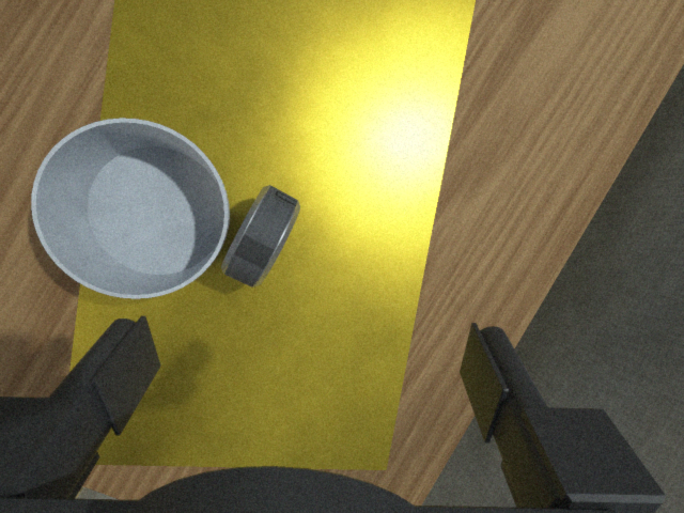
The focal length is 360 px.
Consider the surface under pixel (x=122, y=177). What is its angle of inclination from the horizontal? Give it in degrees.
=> approx. 0°
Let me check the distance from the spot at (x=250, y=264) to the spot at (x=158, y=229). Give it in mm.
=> approx. 116 mm
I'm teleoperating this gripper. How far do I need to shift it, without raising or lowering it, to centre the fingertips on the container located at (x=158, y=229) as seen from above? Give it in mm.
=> approx. 119 mm
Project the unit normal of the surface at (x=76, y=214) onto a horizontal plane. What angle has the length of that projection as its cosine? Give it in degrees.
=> approx. 8°
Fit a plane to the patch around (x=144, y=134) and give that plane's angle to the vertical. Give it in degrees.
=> approx. 5°
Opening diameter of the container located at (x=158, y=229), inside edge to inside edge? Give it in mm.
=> approx. 127 mm
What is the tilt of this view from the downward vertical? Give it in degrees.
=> approx. 14°
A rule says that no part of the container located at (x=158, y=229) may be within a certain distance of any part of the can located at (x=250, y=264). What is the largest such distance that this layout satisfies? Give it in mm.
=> approx. 6 mm
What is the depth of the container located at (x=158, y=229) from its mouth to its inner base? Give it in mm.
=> approx. 63 mm
